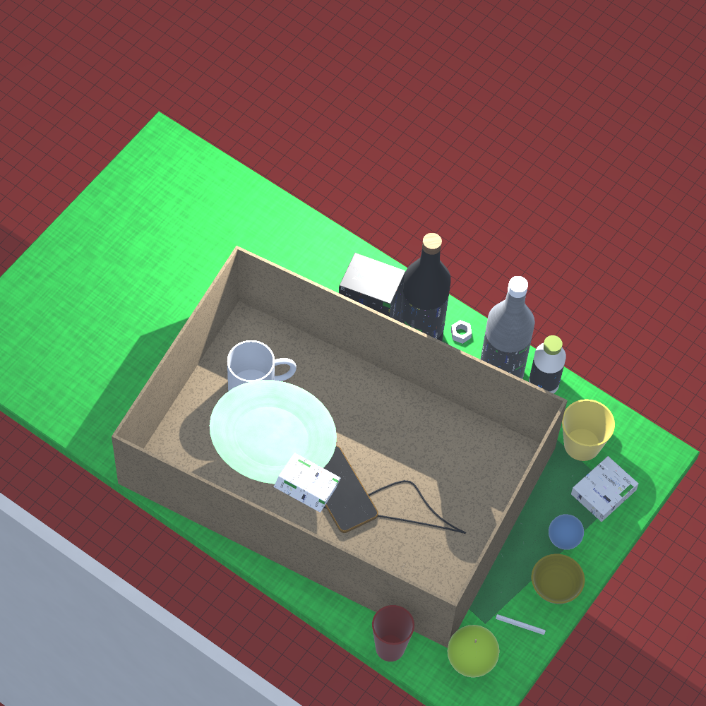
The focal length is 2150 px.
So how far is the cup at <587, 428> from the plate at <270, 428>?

1.8 ft.

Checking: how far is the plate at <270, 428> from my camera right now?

11.3 ft.

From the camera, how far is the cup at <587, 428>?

11.7 ft.

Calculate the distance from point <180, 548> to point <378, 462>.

2.7 ft.

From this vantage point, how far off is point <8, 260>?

14.9 ft.

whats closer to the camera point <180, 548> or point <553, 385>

Point <553, 385>.

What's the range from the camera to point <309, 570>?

11.1 ft.

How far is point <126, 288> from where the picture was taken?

12.1 ft.

